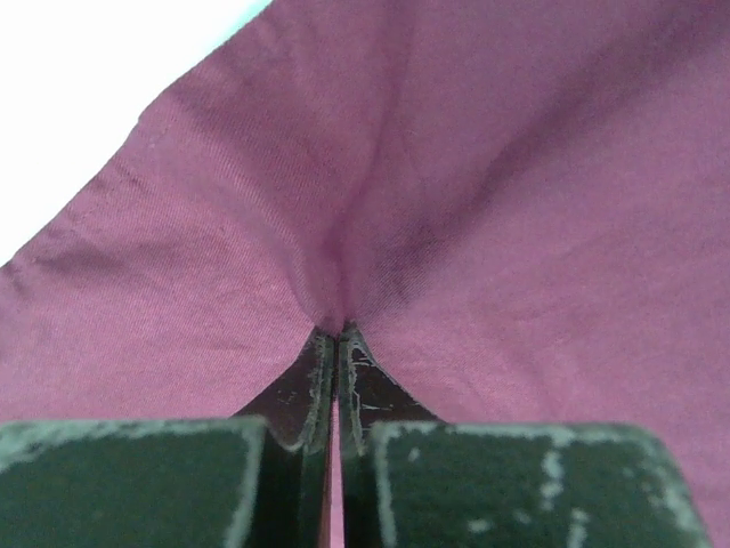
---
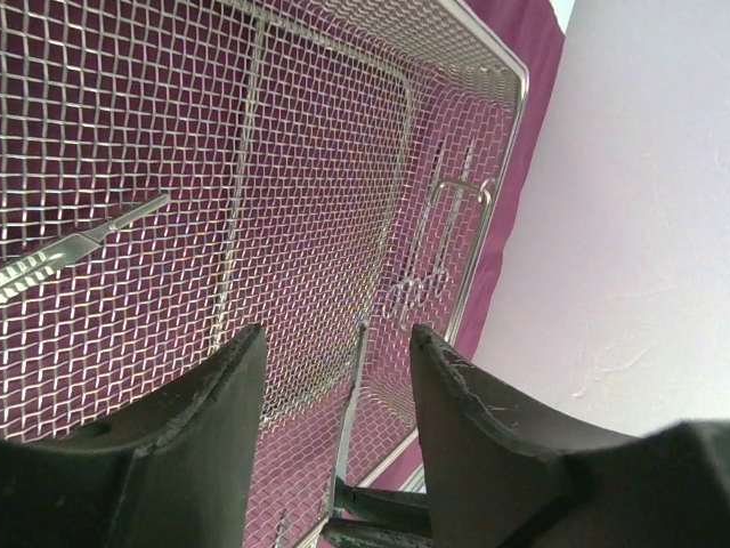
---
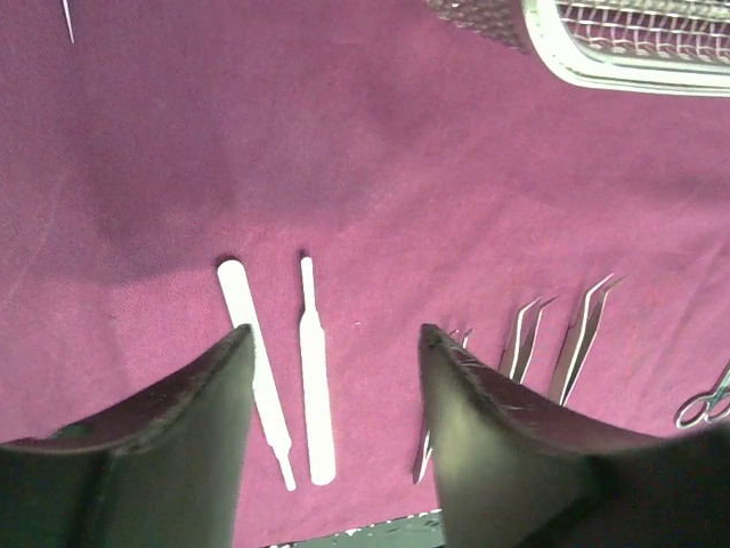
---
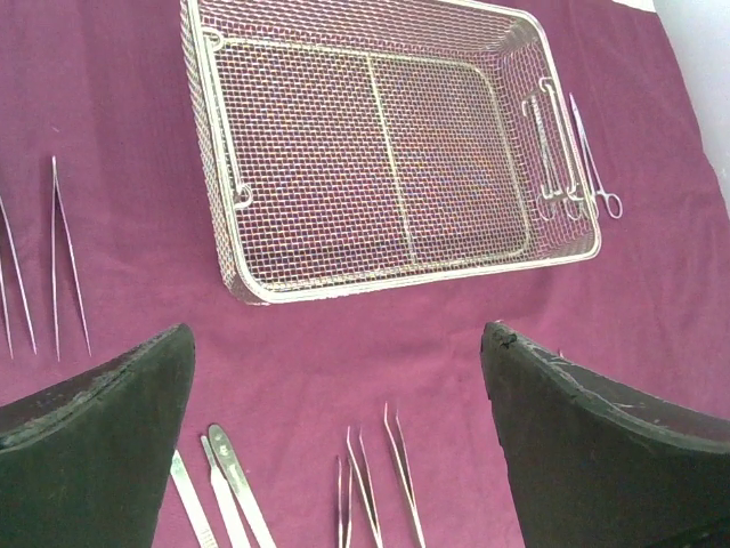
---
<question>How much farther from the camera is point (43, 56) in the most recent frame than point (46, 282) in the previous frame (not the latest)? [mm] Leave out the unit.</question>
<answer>181</answer>
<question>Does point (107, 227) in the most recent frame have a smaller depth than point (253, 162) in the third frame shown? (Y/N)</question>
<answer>N</answer>
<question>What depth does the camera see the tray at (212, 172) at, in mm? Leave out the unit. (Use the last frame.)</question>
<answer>322</answer>
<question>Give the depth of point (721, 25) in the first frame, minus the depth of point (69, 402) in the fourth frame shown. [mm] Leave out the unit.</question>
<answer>39</answer>
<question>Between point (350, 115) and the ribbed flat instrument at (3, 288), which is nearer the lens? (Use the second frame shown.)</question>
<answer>ribbed flat instrument at (3, 288)</answer>
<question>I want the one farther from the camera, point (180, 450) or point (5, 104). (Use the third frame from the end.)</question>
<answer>point (5, 104)</answer>
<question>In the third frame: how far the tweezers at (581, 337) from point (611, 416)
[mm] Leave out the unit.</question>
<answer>91</answer>
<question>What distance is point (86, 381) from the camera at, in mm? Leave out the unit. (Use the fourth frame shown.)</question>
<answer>95</answer>
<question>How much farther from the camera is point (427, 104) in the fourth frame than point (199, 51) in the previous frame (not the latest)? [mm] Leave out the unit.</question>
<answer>359</answer>
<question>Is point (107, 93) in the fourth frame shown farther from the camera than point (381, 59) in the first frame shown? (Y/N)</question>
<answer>Y</answer>
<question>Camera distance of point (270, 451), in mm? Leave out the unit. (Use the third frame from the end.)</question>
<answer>307</answer>
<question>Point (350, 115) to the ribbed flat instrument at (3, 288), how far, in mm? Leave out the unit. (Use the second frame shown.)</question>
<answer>184</answer>
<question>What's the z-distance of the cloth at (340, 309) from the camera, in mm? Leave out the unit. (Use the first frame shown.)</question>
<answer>168</answer>
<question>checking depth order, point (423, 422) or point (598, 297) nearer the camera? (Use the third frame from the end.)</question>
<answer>point (423, 422)</answer>
